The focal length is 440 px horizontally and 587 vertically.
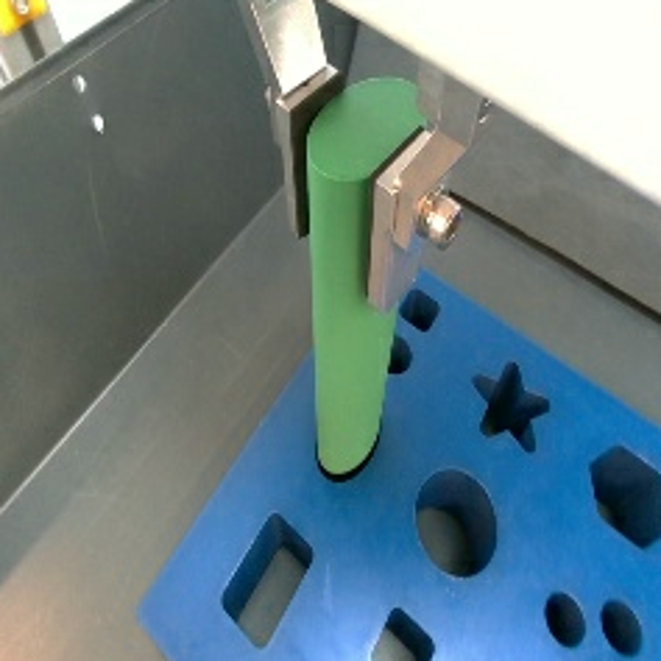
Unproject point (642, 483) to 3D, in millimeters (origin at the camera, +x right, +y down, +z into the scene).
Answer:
(179, 66, 247)

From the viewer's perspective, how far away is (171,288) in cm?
34.4

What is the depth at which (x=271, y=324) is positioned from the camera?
0.343m

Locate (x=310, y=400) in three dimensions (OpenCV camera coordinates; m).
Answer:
(-0.012, 0.031, 0.258)

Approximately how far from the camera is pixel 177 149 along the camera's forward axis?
0.318 m

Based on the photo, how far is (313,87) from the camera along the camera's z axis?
127mm

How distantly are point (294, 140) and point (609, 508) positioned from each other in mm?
268

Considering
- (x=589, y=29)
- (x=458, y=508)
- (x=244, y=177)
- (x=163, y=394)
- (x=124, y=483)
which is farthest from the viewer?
(x=244, y=177)

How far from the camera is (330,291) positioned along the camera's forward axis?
143 mm

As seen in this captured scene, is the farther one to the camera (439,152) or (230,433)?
(230,433)

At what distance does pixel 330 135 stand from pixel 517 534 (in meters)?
0.185

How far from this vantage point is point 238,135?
357 mm

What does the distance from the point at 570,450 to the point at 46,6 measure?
1.240 feet

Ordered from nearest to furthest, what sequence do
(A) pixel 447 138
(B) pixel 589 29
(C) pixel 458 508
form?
1. (B) pixel 589 29
2. (A) pixel 447 138
3. (C) pixel 458 508

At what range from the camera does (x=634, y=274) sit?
0.346 metres

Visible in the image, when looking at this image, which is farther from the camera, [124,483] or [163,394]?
[163,394]

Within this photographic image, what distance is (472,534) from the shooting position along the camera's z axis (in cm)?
25.9

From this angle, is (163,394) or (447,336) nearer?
(447,336)

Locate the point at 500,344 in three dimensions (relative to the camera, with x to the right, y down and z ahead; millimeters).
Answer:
(108, 7, 275)

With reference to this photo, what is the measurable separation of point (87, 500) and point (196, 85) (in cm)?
22.9

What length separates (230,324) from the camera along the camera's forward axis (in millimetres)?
343

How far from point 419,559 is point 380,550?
0.78 inches

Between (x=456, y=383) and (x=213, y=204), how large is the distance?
0.220 metres
